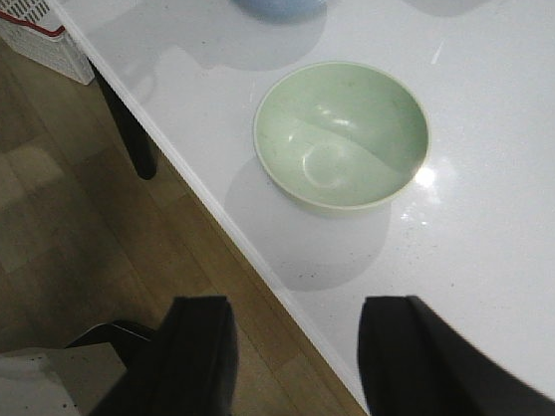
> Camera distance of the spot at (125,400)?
7.8 cm
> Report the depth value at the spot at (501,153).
42.8 cm
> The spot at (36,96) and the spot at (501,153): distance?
137.9 cm
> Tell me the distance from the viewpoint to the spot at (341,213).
34.8 cm
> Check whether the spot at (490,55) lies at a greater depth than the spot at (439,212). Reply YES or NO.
YES
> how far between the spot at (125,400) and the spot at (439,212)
36.2 cm
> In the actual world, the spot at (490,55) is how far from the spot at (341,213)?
25.8 cm
